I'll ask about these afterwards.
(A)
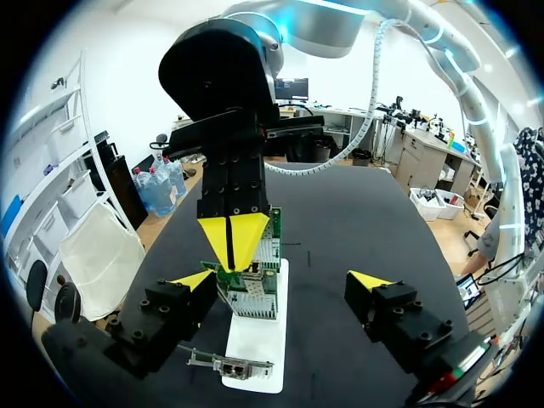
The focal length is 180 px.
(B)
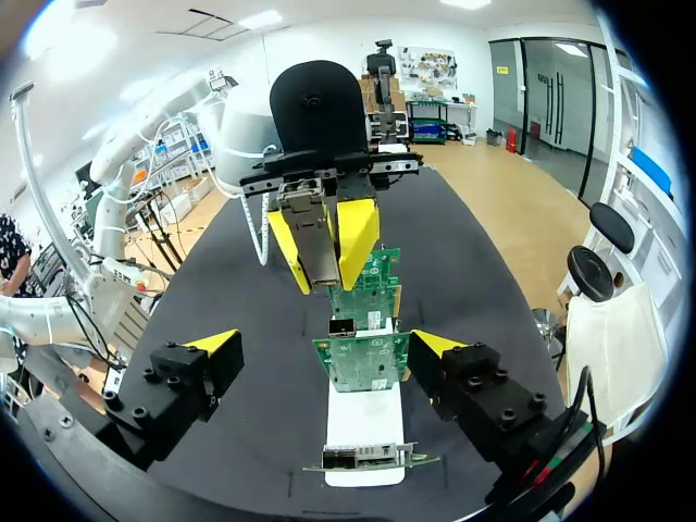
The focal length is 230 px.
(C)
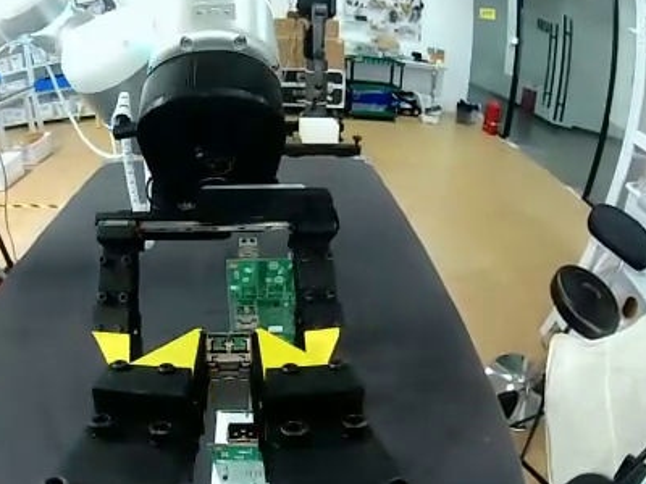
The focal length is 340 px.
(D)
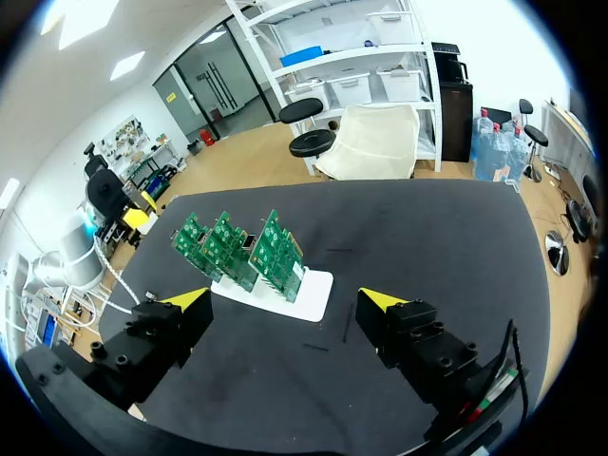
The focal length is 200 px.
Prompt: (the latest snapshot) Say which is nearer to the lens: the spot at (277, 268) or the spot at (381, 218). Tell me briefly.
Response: The spot at (277, 268), by the look of it.

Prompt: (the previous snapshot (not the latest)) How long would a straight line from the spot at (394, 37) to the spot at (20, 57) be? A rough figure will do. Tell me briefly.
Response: Close to 520 cm.

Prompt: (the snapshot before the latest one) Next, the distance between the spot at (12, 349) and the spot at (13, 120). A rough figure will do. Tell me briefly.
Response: approx 502 cm

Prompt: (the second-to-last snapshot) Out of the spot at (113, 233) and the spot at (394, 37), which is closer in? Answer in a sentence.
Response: That would be the spot at (113, 233).

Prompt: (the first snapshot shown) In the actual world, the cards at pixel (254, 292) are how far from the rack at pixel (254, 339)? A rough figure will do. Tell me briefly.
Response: Just about 11 cm.

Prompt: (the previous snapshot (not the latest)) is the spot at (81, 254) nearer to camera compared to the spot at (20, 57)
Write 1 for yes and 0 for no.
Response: 1

